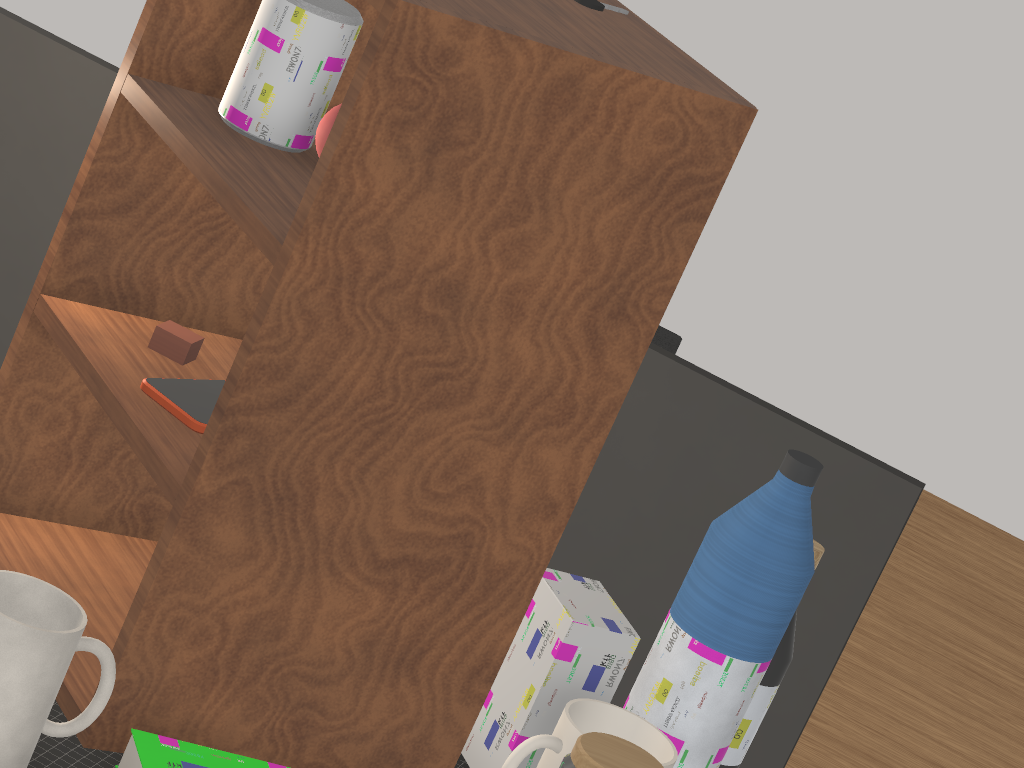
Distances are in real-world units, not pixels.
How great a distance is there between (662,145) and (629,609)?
75.8cm

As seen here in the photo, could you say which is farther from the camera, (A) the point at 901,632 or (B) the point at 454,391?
(A) the point at 901,632

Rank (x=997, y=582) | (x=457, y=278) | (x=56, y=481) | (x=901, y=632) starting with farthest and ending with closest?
(x=997, y=582) > (x=901, y=632) > (x=56, y=481) > (x=457, y=278)

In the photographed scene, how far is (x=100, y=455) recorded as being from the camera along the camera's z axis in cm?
244.9

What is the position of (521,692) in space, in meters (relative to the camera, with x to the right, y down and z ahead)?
(0.007, 0.233, 2.352)

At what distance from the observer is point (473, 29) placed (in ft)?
6.673

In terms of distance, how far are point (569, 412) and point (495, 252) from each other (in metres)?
0.151

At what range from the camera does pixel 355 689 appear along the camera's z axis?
2243mm

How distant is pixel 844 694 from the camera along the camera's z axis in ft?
17.745

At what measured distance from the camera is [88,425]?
2.431 metres

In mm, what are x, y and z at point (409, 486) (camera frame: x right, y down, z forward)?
(-72, 72, 2181)

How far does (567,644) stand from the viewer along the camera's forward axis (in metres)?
2.318

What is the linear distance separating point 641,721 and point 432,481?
27.6 centimetres

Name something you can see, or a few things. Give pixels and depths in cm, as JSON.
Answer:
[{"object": "box", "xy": [552, 667], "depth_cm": 232.2}, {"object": "mug", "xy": [41, 664], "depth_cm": 204.2}]

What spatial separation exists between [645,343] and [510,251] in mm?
143

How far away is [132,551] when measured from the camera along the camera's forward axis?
247.0 centimetres

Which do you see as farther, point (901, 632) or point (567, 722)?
point (901, 632)

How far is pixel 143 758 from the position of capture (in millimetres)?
2112
